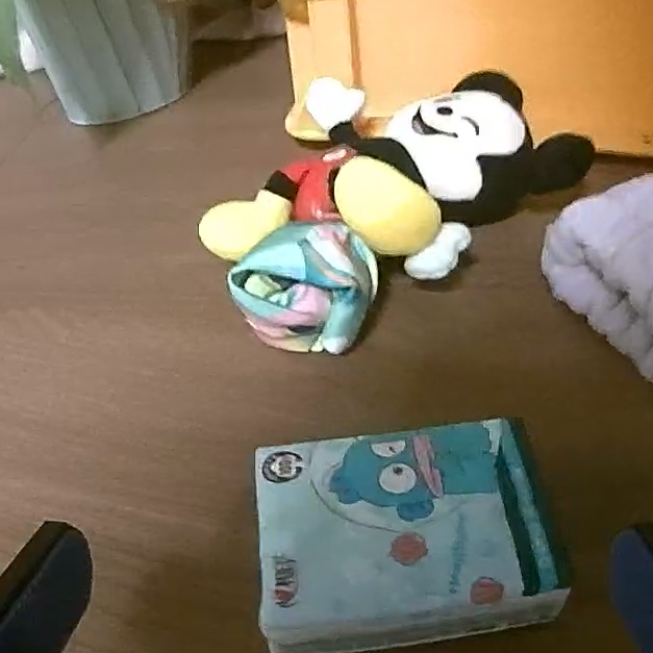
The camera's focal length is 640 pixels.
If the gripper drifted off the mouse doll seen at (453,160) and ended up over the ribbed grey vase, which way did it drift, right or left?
Left.

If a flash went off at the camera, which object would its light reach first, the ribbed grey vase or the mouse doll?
The mouse doll.

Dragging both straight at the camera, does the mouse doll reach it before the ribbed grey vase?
Yes.

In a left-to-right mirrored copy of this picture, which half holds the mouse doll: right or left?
Left.

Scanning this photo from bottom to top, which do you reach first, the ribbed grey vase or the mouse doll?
The mouse doll.

